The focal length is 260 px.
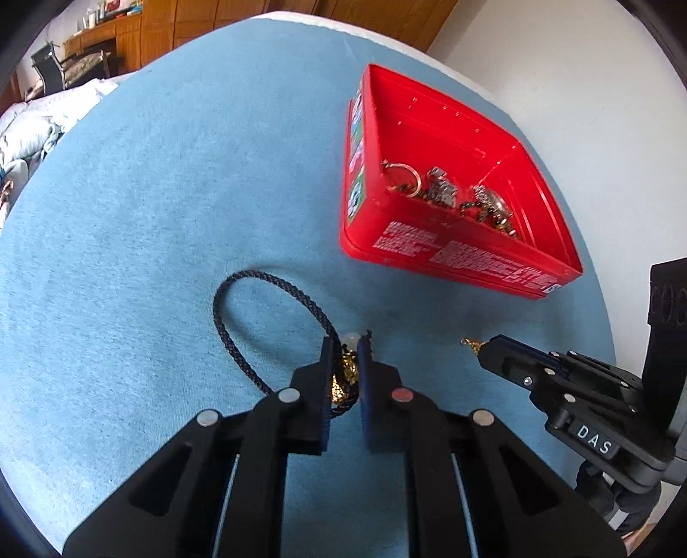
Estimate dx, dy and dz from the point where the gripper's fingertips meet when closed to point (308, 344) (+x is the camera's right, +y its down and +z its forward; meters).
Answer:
(-0.020, 0.001, 0.016)

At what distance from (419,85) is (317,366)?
31.9cm

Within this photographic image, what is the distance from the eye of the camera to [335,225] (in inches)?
7.37

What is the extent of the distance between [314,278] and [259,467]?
12.5 centimetres

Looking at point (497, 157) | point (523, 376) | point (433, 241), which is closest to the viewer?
point (523, 376)

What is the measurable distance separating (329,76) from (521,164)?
307 mm

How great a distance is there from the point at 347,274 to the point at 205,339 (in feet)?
0.32

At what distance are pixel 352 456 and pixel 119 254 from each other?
0.19 m

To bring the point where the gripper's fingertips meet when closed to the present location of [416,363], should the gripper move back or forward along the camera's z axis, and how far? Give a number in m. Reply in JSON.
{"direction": "forward", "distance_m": 0.033}

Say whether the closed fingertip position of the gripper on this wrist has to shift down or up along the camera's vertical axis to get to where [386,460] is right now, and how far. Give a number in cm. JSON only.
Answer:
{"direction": "down", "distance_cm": 7.2}

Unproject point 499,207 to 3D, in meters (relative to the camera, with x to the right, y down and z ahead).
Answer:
(0.181, -0.086, 0.260)

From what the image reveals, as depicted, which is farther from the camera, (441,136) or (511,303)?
(441,136)

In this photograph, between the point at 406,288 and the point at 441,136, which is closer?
the point at 406,288

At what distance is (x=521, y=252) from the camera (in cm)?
16.0

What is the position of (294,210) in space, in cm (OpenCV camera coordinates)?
(-3.5, -5.1, 18.2)

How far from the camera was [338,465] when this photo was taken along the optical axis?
0.12 m

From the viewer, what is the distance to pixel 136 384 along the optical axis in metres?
0.10

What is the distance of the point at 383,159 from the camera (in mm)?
243

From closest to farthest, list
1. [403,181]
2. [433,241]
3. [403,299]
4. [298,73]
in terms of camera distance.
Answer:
[433,241] < [403,299] < [403,181] < [298,73]

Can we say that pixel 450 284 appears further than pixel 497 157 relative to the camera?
No

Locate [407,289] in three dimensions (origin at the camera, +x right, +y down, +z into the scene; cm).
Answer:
(4.6, 0.6, 18.5)

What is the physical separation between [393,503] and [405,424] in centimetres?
10.7

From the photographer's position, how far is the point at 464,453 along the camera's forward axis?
6.0cm

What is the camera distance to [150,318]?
121 millimetres

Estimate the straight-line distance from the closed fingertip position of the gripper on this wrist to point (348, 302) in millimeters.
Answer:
41

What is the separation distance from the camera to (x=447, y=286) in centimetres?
20.0

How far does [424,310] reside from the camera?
0.599 ft
